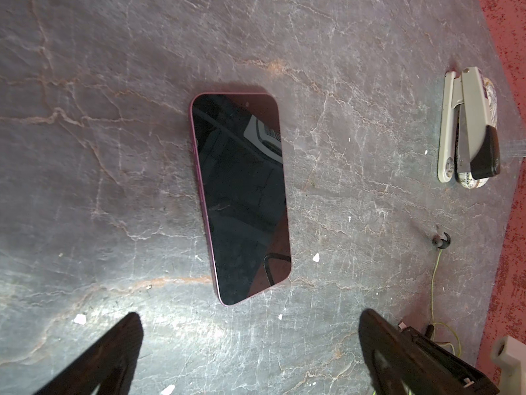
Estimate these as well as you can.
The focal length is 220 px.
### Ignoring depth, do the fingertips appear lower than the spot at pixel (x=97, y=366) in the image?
no

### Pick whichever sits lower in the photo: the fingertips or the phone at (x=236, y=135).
the fingertips

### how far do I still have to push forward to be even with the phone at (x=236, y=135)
9.7 cm

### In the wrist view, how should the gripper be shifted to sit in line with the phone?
left by 1.0 cm, then up by 5.3 cm

